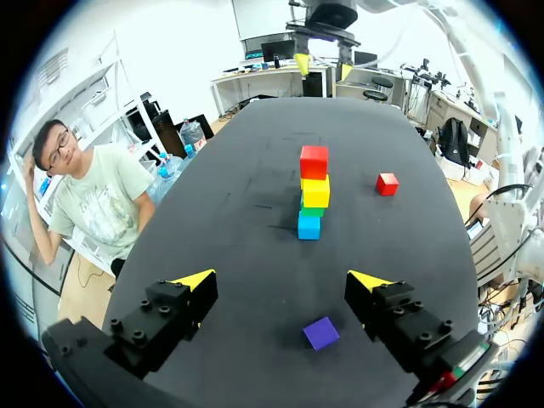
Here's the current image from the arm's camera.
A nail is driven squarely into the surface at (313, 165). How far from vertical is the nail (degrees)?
77°.
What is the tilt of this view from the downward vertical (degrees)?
42°.
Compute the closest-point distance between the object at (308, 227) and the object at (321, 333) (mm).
115 millimetres.
